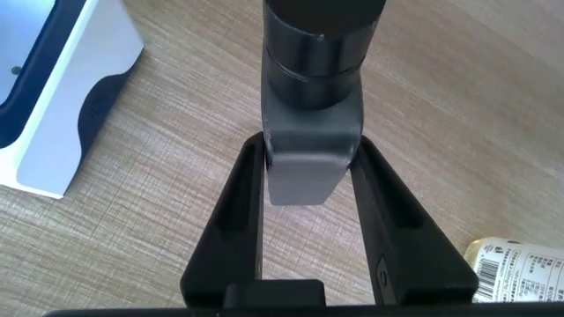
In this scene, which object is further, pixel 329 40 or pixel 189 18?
pixel 189 18

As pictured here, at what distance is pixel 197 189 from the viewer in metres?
0.183

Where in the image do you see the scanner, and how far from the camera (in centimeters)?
(53, 97), 12.1 centimeters

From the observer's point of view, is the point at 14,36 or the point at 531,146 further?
the point at 531,146

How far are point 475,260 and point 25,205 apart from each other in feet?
0.972

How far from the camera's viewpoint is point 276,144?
3.64 inches

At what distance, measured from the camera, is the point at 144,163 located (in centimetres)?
17.9

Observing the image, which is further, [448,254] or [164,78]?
[164,78]

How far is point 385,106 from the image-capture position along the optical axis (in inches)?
8.96

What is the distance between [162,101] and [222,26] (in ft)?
0.225

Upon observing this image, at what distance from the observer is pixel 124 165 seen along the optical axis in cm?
17.6

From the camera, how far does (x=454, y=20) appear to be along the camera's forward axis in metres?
0.249

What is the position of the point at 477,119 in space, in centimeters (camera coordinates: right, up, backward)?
(16.9, 3.3, -24.7)

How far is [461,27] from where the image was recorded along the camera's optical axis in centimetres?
25.1

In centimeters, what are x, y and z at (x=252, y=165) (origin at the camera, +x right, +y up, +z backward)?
(-1.0, -0.3, -9.9)

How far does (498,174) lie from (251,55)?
0.231m

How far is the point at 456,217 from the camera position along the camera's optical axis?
0.233 meters

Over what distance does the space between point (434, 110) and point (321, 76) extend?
0.205 meters
